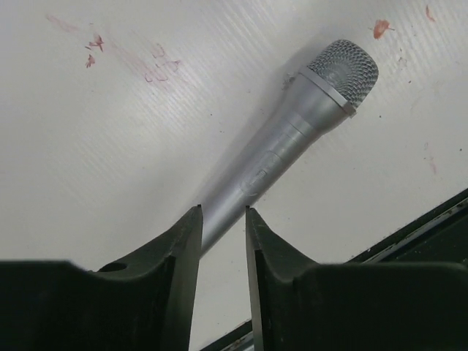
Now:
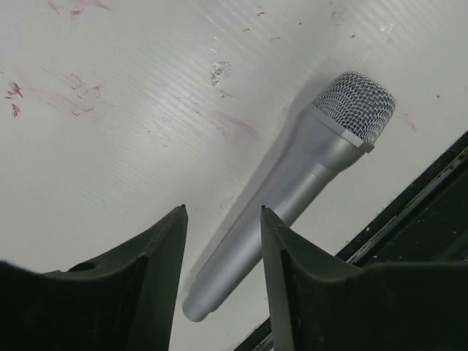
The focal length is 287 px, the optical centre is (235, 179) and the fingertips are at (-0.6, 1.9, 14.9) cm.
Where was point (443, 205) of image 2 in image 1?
[437, 243]
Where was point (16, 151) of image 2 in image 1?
[76, 98]
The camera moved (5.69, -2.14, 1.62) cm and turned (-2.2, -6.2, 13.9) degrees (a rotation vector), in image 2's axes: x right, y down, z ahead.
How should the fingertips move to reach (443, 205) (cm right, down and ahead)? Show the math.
Same point in image 1: (437, 243)
Lens distortion: small
With the camera's turn undone = (437, 243) rotated by (2.2, 6.2, -13.9) degrees = (495, 178)
Disparity in x = 495 - 443 = 52 px
Pixels from centre = 495 - 235 = 260 px
Depth = (focal length × move right - pixels from centre × move ahead) / disparity = (287 × 5.69 - 260 × 1.62) / 52 = (1633.03 - 421.2) / 52 = 1211.83 / 52 = 23.3 cm
Right of the camera ≈ 17.1 cm
Down from the camera ≈ 2.1 cm
Offset = (right, down, depth) - fingertips = (17.1, 2.1, 23.3) - (-0.6, 1.9, 14.9) = (17.7, 0.2, 8.4) cm
Would the fingertips close on that exact spot? no
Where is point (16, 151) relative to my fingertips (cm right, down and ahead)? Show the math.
Same point in image 1: (76, 98)
Lens distortion: small
With the camera's turn undone = (76, 98) rotated by (2.2, 6.2, -13.9) degrees = (98, 126)
Disparity in x = 98 - 16 = 82 px
Pixels from centre = 98 - 235 = -137 px
Depth = (focal length × move right - pixels from centre × move ahead) / disparity = (287 × 5.69 - (-137) × 1.62) / 82 = (1633.03 - (-221.94)) / 82 = 1854.97 / 82 = 22.6 cm
Right of the camera ≈ -17.5 cm
Down from the camera ≈ -2.2 cm
Offset = (right, down, depth) - fingertips = (-17.5, -2.2, 22.6) - (-0.6, 1.9, 14.9) = (-16.9, -4.1, 7.7) cm
Would the fingertips close on that exact spot? no
